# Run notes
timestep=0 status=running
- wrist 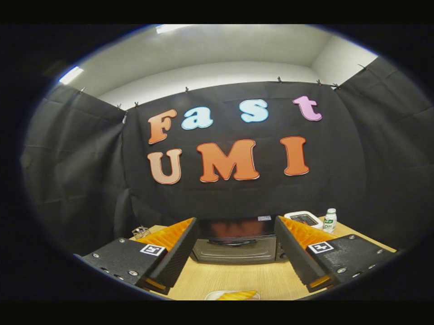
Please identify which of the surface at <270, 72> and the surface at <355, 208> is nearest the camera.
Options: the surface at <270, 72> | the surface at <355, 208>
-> the surface at <355, 208>
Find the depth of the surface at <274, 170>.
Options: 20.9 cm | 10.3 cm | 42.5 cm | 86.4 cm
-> 86.4 cm
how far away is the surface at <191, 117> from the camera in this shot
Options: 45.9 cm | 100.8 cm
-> 100.8 cm
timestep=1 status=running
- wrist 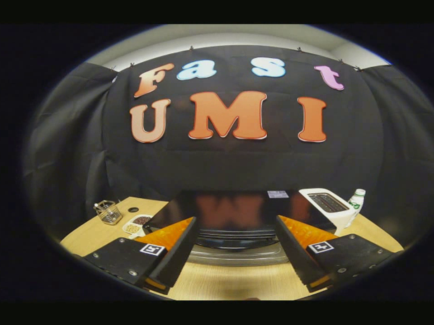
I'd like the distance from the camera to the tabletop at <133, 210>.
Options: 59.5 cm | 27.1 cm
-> 59.5 cm
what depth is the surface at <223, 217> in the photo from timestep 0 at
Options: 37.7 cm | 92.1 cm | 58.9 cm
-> 92.1 cm
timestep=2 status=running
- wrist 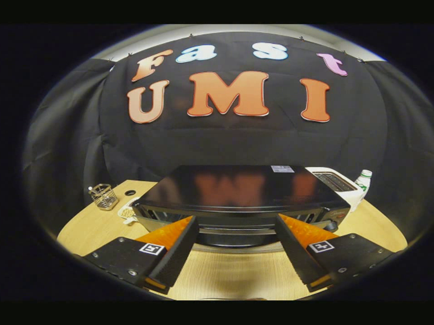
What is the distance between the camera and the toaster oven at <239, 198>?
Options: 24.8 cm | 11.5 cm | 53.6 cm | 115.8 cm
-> 24.8 cm
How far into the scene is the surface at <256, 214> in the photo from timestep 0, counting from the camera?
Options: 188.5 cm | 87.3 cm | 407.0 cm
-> 87.3 cm
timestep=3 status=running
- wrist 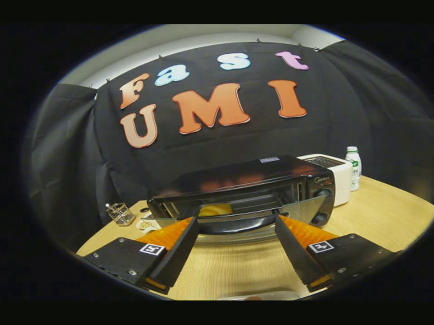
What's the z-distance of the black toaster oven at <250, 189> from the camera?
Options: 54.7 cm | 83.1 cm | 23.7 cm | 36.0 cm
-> 23.7 cm
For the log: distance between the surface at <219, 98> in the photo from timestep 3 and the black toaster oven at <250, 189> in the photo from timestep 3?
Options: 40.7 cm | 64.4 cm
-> 64.4 cm
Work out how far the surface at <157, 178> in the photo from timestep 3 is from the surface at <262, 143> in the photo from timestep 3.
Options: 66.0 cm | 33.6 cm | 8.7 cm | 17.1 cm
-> 66.0 cm
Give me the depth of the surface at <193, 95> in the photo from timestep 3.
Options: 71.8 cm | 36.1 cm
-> 71.8 cm
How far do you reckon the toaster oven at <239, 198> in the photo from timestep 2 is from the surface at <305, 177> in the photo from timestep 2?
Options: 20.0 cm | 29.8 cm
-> 20.0 cm
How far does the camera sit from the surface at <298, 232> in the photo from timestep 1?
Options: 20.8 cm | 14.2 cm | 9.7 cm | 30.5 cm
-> 9.7 cm
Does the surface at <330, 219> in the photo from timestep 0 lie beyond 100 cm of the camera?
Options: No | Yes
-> No
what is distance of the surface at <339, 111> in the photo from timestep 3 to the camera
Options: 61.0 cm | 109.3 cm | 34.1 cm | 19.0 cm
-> 61.0 cm
